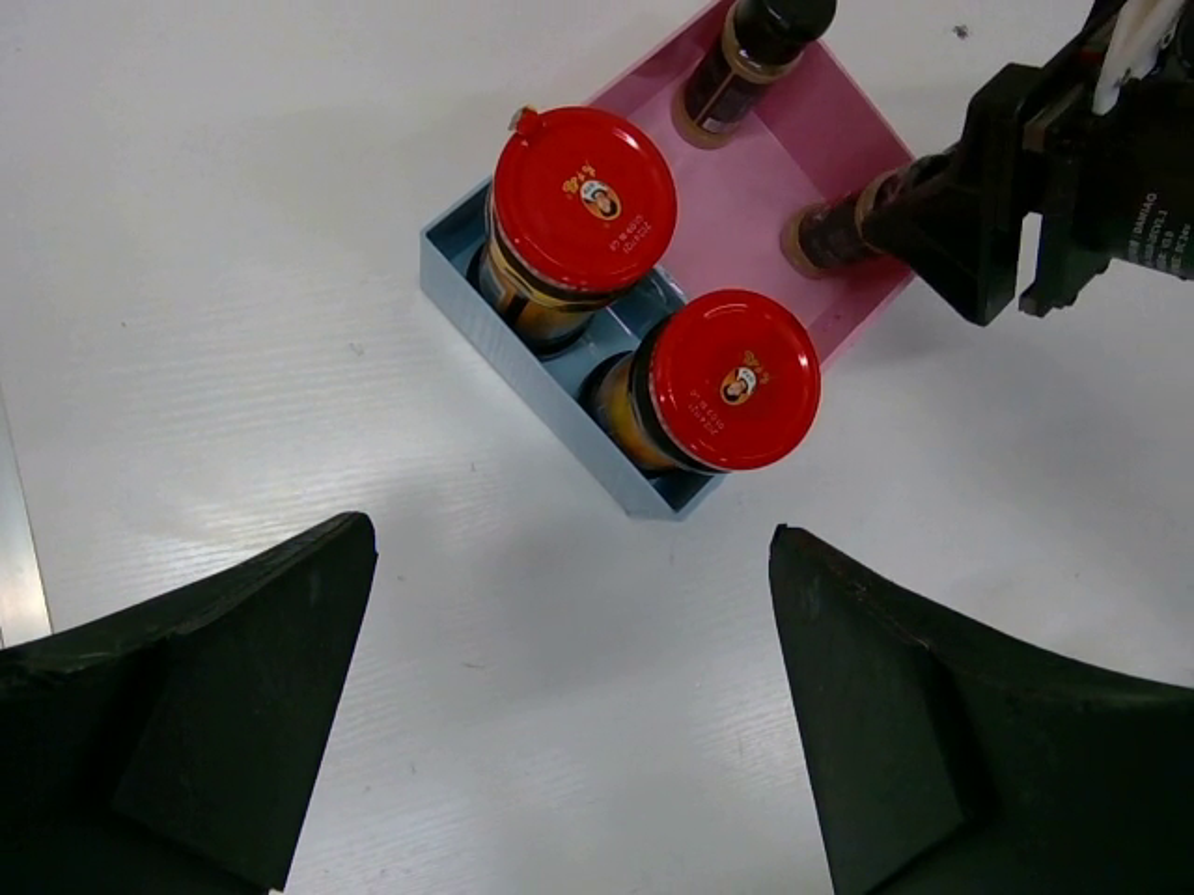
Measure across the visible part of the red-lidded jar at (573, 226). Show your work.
Physical size ≈ 6.2 cm
Edge pixels: (505, 150), (630, 288)
Size in the image = √((630 − 505)² + (288 − 150)²) = 186 px
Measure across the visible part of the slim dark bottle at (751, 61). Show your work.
Physical size ≈ 3.3 cm
Edge pixels: (720, 34), (773, 81)
Size in the image = √((773 − 720)² + (81 − 34)²) = 71 px
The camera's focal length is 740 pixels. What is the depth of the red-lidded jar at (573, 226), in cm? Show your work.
Distance = focal length × physical size / size in the image = 740 × 6.2 / 186 = 24.7 cm
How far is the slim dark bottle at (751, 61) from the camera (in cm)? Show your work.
Distance = focal length × physical size / size in the image = 740 × 3.3 / 71 = 34.4 cm
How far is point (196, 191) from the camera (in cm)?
34.8
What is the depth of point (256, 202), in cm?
35.5
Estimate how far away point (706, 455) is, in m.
0.26
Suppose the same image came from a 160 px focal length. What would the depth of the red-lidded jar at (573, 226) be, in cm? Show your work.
Distance = focal length × physical size / size in the image = 160 × 6.2 / 186 = 5.3 cm
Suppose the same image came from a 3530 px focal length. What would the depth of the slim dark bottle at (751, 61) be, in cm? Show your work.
Distance = focal length × physical size / size in the image = 3530 × 3.3 / 71 = 164.1 cm
